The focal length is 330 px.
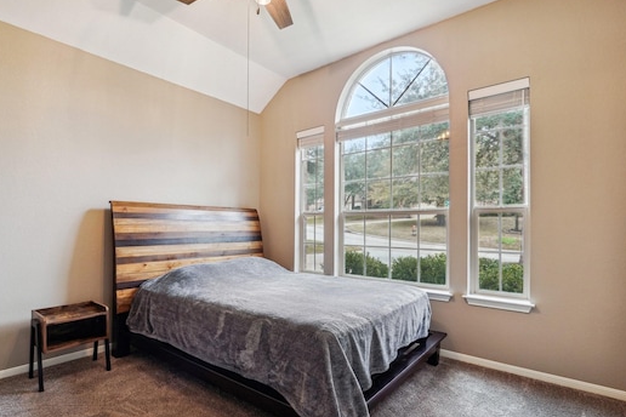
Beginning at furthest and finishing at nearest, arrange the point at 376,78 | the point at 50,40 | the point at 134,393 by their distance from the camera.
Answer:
1. the point at 376,78
2. the point at 50,40
3. the point at 134,393

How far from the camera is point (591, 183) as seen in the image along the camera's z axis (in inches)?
99.0

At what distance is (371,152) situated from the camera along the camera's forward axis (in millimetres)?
3700

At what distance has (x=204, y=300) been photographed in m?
2.44

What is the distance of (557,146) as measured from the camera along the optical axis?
8.66ft

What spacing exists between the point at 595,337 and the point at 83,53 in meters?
4.71

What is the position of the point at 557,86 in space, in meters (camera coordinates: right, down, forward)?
(1.83, -0.91, 2.67)

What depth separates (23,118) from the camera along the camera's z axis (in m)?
2.60

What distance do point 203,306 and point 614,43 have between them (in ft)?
11.3

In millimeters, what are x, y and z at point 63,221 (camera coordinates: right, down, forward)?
(-2175, 112, 2777)

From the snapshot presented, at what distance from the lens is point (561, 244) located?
2598 mm

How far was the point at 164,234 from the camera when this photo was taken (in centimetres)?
329

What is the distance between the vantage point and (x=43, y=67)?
2.72 metres

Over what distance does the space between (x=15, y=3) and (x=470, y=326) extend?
4464 mm

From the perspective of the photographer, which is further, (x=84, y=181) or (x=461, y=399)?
(x=84, y=181)

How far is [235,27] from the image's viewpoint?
10.9ft

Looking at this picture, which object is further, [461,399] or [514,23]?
[514,23]

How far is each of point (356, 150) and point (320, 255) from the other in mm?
1305

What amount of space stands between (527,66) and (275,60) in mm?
2459

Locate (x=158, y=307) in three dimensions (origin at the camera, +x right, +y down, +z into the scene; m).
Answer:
(-1.31, 0.83, 2.70)

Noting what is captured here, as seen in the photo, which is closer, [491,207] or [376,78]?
[491,207]

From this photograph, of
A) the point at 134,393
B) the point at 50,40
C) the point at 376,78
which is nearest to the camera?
the point at 134,393

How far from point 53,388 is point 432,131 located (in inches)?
149
